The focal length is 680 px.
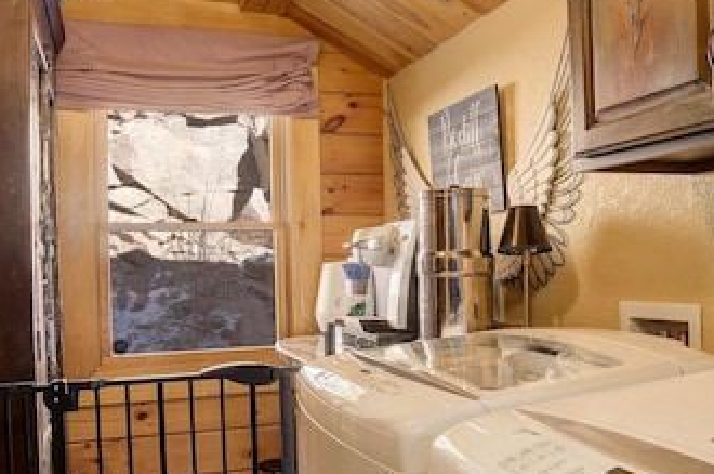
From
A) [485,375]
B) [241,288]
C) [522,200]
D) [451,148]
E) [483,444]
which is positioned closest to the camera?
[483,444]

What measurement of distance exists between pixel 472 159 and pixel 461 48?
431mm

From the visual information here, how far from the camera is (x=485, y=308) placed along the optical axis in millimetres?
1878

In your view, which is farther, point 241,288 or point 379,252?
point 241,288

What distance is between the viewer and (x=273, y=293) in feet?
10.6

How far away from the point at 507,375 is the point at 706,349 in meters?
0.57

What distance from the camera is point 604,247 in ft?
5.81

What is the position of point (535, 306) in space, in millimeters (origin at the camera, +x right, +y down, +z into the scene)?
(554, 216, 2073)

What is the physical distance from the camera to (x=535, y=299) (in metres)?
2.07

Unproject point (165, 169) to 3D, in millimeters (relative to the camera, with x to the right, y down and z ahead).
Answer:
(-878, -304, 3175)

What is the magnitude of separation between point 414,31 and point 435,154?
0.49 meters

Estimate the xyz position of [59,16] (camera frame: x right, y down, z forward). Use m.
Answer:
(-1.04, -0.77, 2.46)

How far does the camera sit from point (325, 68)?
3268 millimetres

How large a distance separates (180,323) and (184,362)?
18 cm

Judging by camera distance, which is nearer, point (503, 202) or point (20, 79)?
point (20, 79)

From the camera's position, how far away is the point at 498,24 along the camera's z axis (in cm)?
230

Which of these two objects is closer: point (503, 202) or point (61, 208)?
point (503, 202)

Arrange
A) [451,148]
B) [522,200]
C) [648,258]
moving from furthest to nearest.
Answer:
[451,148]
[522,200]
[648,258]

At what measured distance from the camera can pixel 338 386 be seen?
1.19 meters

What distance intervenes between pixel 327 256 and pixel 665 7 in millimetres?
2225

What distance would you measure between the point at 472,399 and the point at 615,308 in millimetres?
909

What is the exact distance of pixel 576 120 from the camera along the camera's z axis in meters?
1.38

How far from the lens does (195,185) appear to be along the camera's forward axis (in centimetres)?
321
